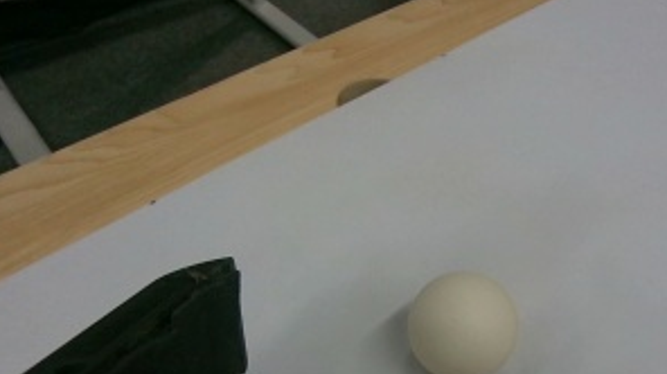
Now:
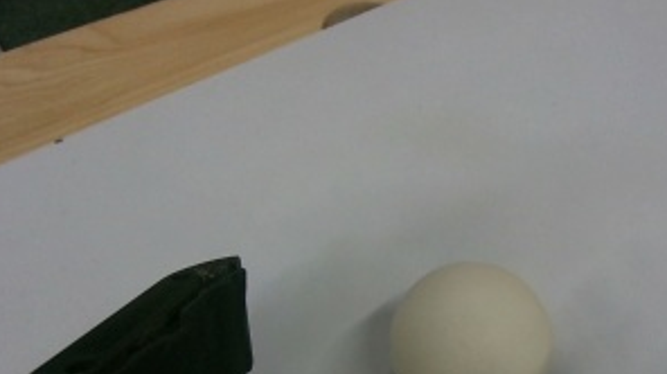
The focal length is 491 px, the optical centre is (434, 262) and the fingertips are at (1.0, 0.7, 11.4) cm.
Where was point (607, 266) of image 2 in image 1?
[571, 278]
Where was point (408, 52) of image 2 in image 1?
[411, 120]
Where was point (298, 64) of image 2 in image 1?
[324, 134]
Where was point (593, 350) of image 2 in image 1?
[557, 339]
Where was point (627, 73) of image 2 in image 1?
[590, 126]
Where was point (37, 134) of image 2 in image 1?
[126, 197]
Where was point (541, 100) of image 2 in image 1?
[521, 152]
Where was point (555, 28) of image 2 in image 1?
[531, 94]
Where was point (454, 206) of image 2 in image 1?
[449, 236]
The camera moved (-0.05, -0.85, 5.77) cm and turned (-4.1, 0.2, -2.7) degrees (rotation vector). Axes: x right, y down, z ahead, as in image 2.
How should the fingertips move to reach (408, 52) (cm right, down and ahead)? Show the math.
Match in image 1: (411, 120)
Lens distortion: small
Without the rotation = (411, 120) rotated by (4.1, -0.2, 2.7) degrees = (416, 80)
Shift in y = 80 - 52 = 28 px
Pixels from centre = 80 - 262 = -182 px
Depth = (focal length * move down - pixels from centre * move ahead) / shift = (491 * (-0.85) - (-182) * 5.77) / 28 = (-417.35 - (-1050.14)) / 28 = 632.79 / 28 = 22.6 cm
Right of the camera = (x - centre x) * depth / focal length = (408 - 434) * 22.6 / 491 = -1.2 cm
Down from the camera = (y - centre y) * depth / focal length = (52 - 262) * 22.6 / 491 = -9.7 cm
Offset = (right, down, depth) - fingertips = (-1.2, -9.7, 22.6) - (1.0, 0.7, 11.4) = (-2.2, -10.4, 11.2) cm
Between the fingers? no
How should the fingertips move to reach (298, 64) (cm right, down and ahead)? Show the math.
Match in image 1: (324, 134)
Lens distortion: small
Without the rotation = (324, 134) rotated by (4.1, -0.2, 2.7) degrees = (327, 90)
Shift in x = 327 - 298 = 29 px
Pixels from centre = 327 - 434 = -107 px
Depth = (focal length * move right - pixels from centre * move ahead) / shift = (491 * (-0.05) - (-107) * 5.77) / 29 = (-24.55 - (-617.39)) / 29 = 592.84 / 29 = 20.4 cm
Right of the camera = (x - centre x) * depth / focal length = (298 - 434) * 20.4 / 491 = -5.7 cm
Down from the camera = (y - centre y) * depth / focal length = (64 - 262) * 20.4 / 491 = -8.2 cm
Offset = (right, down, depth) - fingertips = (-5.7, -8.2, 20.4) - (1.0, 0.7, 11.4) = (-6.7, -8.9, 9.0) cm
Between the fingers? no
